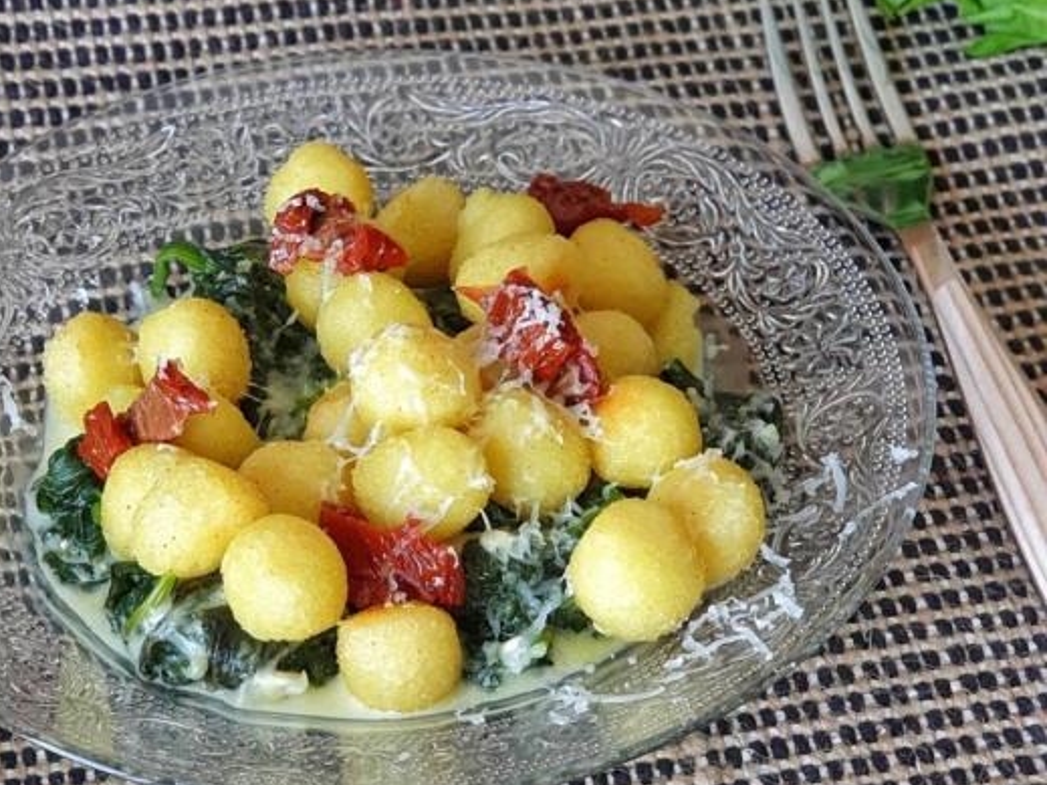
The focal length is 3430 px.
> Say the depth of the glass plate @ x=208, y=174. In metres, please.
0.674 m.
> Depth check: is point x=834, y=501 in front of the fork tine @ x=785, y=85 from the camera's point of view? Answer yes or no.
Yes.
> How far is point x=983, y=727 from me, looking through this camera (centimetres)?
62.7 cm.
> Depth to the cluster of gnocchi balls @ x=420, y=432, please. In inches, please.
22.8 in.
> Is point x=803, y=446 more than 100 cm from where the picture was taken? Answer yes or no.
No.
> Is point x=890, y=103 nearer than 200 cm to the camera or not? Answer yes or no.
Yes.
